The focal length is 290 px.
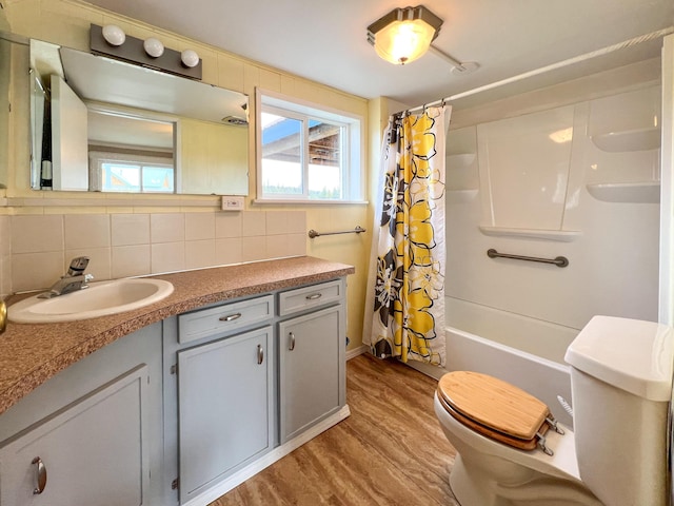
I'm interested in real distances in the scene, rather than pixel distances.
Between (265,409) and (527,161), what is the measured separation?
8.21ft

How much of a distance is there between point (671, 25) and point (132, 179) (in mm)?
2738

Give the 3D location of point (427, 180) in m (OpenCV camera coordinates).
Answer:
(0.64, -0.51, 2.06)

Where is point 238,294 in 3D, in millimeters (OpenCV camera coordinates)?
(-420, 177, 1245)

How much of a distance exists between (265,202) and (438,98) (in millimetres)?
1695

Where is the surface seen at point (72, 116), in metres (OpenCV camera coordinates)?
(-1.16, -0.60, 1.28)

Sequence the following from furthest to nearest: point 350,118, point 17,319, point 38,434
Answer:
point 350,118
point 17,319
point 38,434

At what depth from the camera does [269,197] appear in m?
2.02

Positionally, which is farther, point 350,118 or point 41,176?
point 350,118

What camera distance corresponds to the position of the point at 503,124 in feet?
7.83

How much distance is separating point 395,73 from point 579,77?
1266 millimetres

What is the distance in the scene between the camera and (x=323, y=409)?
64.7 inches

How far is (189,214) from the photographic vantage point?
1.62 m

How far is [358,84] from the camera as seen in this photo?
2.13 meters

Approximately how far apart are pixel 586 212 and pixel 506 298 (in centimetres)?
85

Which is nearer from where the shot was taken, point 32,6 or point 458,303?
point 32,6

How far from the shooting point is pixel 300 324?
1.50 meters

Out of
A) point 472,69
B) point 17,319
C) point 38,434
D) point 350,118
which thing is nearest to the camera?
point 38,434

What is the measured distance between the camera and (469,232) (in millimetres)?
2662

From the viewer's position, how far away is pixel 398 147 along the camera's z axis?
7.17ft

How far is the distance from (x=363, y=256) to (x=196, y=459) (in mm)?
1771

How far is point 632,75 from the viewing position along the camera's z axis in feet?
5.94
